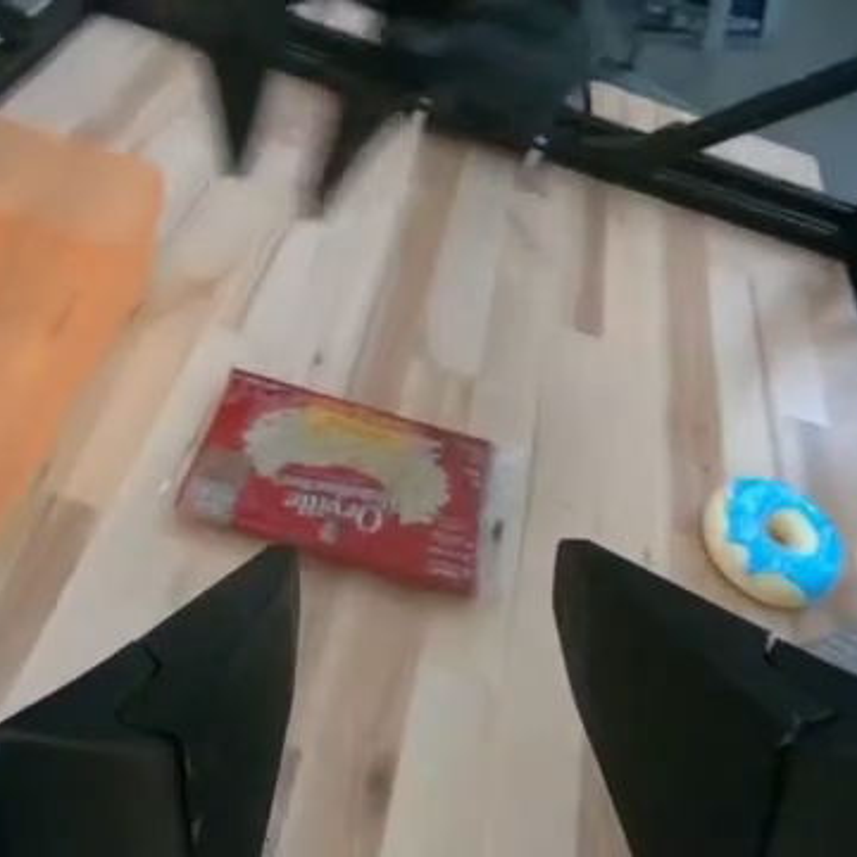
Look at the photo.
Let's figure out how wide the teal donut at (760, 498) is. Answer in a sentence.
In reality, the teal donut at (760, 498) is 7.1 cm wide.
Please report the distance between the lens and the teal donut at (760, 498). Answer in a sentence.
From the viewpoint of this photo, the teal donut at (760, 498) is 46.6 cm away.
